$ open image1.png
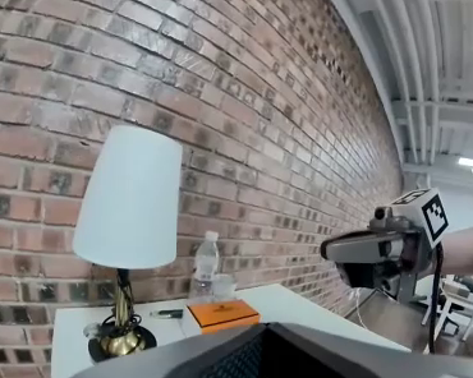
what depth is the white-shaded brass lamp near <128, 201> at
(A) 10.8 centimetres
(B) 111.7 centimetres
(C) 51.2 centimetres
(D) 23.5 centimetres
D

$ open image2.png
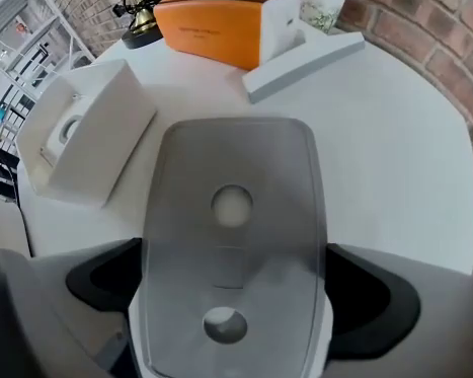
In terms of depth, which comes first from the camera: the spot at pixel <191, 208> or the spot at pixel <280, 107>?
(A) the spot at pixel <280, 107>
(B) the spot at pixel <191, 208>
B

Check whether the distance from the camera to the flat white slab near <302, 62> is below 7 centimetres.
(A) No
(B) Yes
A

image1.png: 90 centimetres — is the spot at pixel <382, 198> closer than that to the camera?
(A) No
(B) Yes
A

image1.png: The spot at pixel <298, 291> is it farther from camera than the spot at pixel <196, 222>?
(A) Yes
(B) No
A

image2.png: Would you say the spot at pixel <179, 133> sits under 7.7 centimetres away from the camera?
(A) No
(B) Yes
A

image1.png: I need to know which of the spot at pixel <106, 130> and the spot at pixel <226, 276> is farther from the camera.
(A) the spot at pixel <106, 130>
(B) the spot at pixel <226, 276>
B

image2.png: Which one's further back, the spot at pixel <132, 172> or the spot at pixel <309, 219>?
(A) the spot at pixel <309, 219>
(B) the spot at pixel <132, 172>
B

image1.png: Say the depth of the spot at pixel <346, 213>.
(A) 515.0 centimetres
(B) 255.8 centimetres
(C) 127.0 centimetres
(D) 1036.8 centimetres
C

